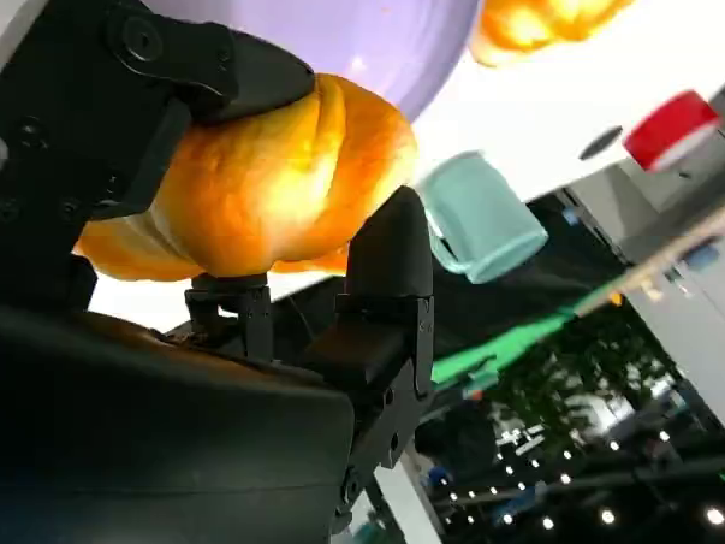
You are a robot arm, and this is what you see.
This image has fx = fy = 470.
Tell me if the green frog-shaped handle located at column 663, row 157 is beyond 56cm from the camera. No green frog-shaped handle in view
Please verify whether the lens is less than 51cm from the plate located at column 374, row 34. Yes
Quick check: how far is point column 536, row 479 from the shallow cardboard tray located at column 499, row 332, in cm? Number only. Shallow cardboard tray not found
